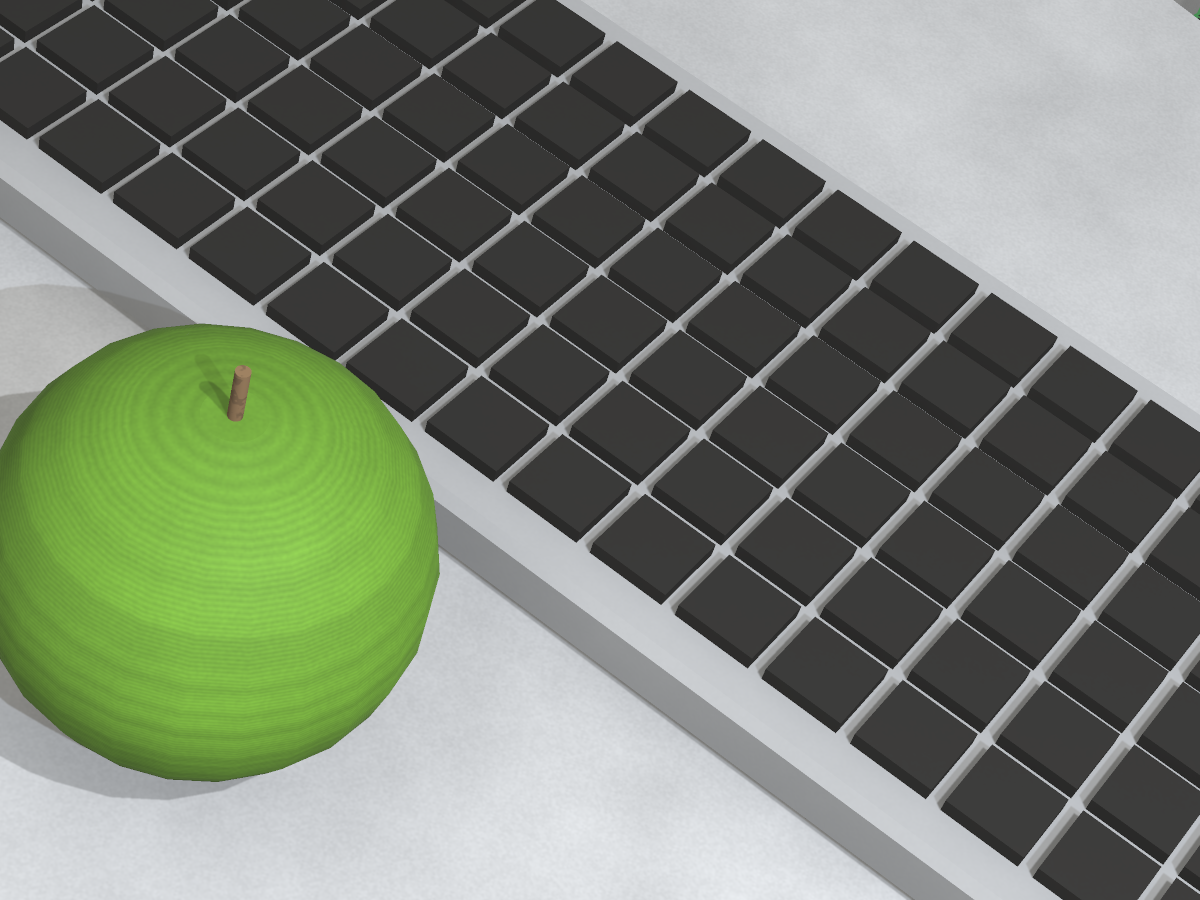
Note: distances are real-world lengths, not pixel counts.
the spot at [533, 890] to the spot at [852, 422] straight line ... 11.8 centimetres.
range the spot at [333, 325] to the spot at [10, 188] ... 6.8 centimetres.
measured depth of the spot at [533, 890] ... 45.6 centimetres.
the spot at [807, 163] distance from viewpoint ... 56.6 centimetres.
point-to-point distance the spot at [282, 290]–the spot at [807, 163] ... 11.9 centimetres.
